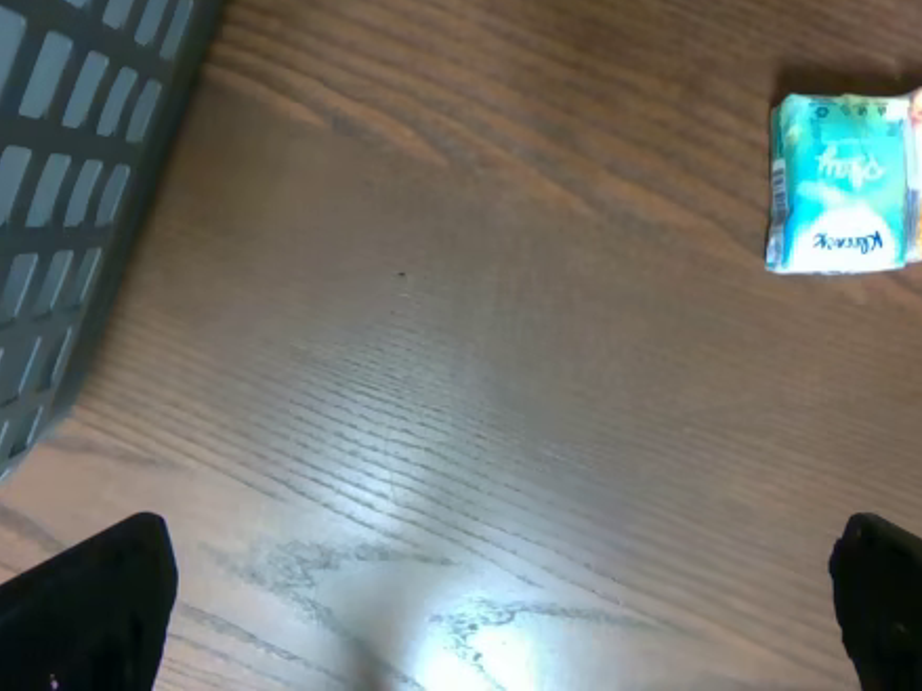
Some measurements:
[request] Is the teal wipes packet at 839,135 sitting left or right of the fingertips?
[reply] right
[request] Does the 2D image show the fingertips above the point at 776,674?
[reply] yes
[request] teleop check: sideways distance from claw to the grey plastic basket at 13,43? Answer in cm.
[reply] left: 13
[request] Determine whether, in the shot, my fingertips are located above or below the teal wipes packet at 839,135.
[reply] below
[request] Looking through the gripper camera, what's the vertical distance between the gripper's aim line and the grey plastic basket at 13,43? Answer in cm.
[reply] up: 6
